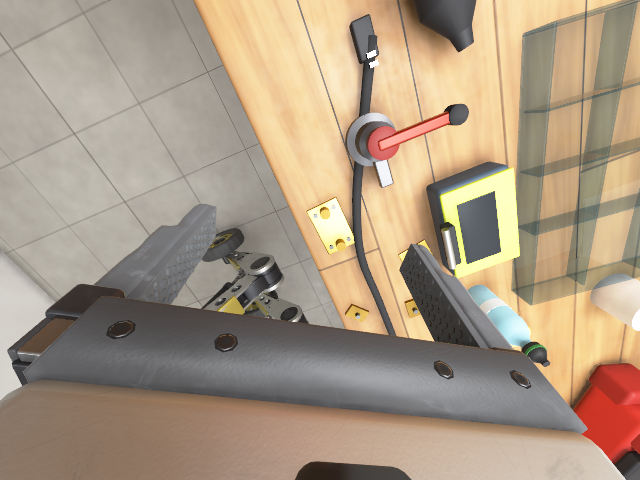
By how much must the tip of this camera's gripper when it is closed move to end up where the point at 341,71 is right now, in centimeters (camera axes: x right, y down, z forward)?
(3.5, -25.1, 24.0)

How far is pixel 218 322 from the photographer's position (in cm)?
6.0

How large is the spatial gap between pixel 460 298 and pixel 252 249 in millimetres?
1272

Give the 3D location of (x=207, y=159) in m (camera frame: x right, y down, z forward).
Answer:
(-0.483, -0.346, 1.133)

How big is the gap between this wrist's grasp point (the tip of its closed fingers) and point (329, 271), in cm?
38.7

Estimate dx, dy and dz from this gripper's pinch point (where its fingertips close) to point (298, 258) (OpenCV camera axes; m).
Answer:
(-0.108, 0.095, 1.209)

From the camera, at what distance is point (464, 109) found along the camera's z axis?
337 millimetres

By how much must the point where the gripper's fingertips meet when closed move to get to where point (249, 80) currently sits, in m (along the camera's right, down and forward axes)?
(-0.101, -0.235, 0.236)

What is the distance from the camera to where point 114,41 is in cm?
94.7

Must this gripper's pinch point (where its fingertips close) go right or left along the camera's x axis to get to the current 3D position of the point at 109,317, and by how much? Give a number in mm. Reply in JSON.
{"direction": "left", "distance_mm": 41}

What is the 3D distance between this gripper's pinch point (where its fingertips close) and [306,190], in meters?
0.322

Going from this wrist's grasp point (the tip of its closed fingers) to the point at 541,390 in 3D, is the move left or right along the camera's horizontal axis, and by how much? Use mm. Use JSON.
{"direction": "right", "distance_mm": 56}

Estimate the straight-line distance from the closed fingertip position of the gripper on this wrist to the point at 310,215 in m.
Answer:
0.327

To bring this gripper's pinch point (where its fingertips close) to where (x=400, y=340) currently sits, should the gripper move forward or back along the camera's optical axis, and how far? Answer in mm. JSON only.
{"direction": "back", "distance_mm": 85}

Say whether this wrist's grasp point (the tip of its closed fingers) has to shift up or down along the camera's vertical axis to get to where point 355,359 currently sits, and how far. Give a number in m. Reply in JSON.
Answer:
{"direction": "down", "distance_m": 0.027}

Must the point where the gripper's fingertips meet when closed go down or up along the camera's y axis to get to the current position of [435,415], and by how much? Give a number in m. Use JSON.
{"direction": "down", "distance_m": 0.035}

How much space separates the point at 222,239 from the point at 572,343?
47.75 inches

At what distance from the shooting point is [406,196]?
18.91 inches

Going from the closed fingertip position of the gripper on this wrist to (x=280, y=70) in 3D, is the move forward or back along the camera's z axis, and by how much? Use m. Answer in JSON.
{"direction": "forward", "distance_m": 0.234}

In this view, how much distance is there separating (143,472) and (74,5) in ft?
4.755
